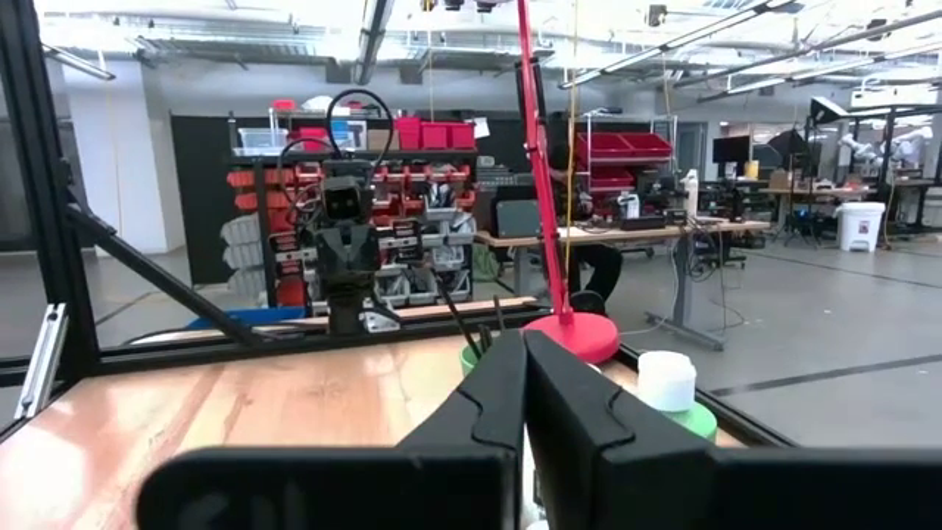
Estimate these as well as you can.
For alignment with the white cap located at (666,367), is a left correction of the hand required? no
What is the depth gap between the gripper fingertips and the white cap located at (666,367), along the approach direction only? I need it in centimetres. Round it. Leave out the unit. 11
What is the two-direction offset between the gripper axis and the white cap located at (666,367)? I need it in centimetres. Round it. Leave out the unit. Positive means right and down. 8, 7
